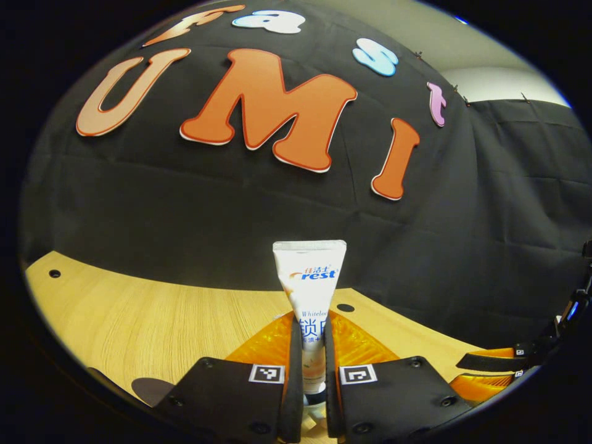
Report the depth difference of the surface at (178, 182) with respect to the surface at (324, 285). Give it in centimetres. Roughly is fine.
26 centimeters behind.
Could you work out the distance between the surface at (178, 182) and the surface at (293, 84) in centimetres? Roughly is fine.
approx 39 centimeters
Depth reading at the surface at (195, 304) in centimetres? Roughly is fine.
About 38 centimeters from the camera.
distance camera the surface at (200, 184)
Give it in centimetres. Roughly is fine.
Roughly 39 centimeters from the viewpoint.
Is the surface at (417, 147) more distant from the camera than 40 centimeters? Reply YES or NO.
YES.
